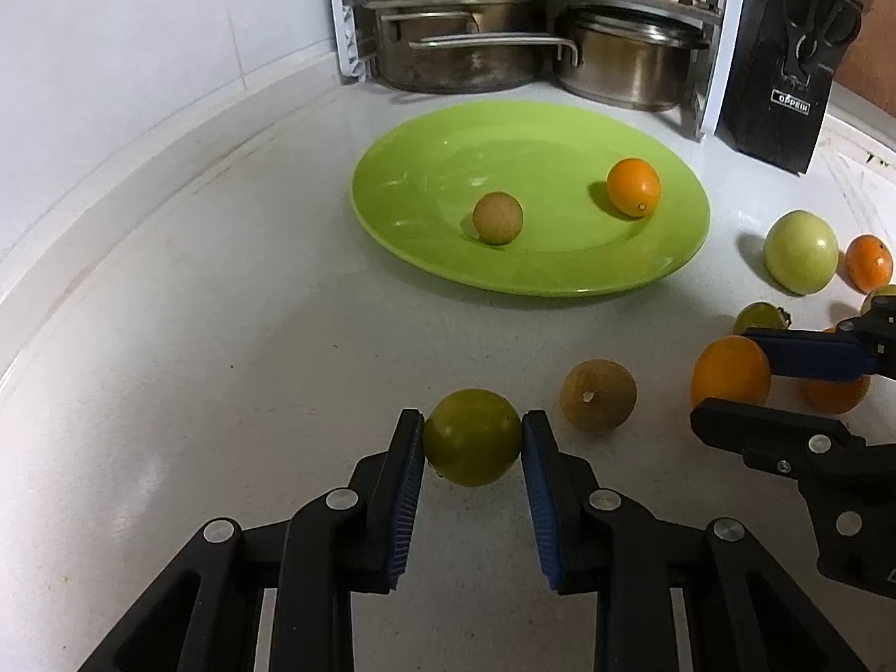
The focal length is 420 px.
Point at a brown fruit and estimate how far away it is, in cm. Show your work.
Pixel: (599, 389)
Edges: (586, 431), (610, 361)
Apparent size = sqrt((610 - 586)^2 + (431 - 361)^2) = 74 px
Physical size ≈ 2.6 cm
Depth = focal length * physical size / apparent size = 420 * 2.6 / 74 = 14.8 cm
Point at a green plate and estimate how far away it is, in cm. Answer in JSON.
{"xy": [418, 184], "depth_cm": 25.3}
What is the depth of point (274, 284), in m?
0.209
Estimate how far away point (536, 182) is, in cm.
26.0
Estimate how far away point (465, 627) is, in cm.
10.6
